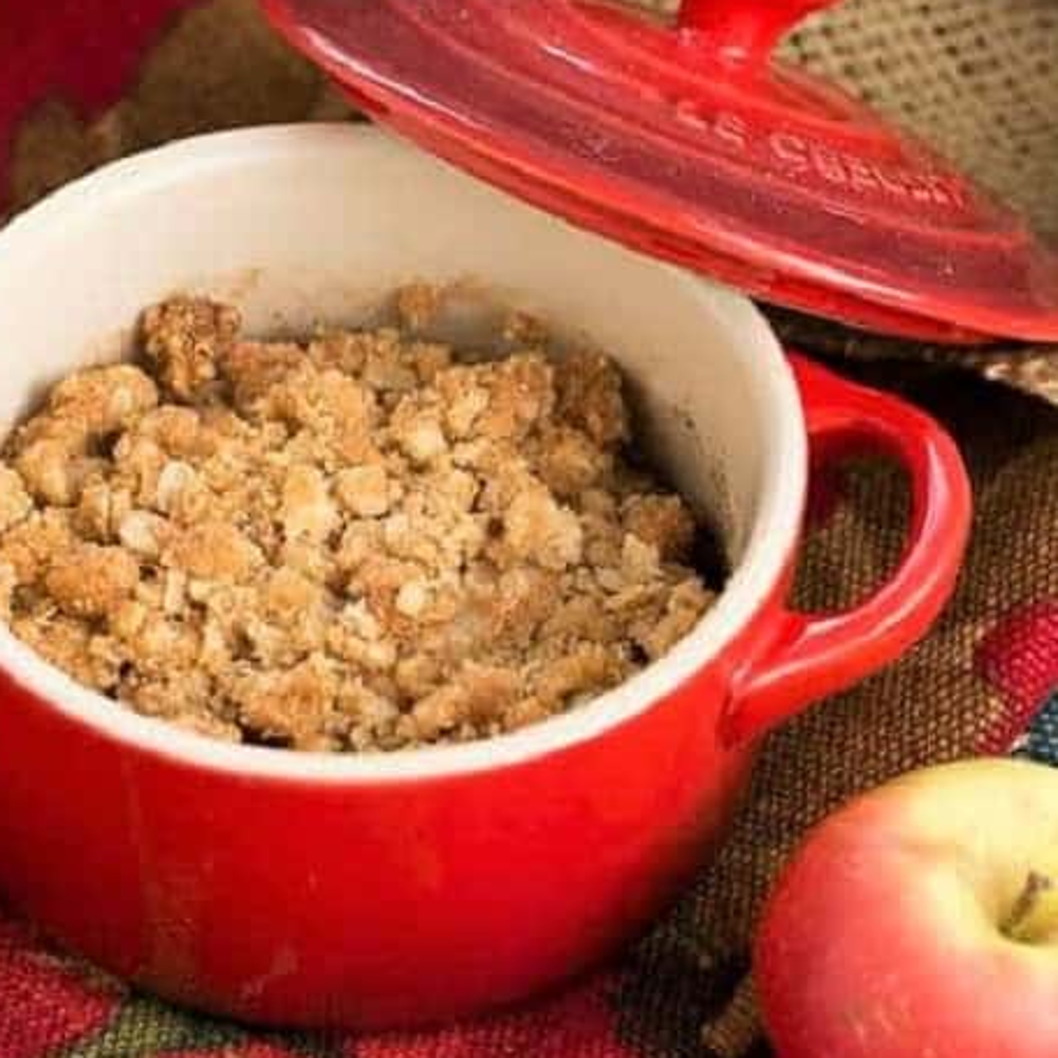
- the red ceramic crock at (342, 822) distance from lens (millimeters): 433
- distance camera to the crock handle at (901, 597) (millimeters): 449
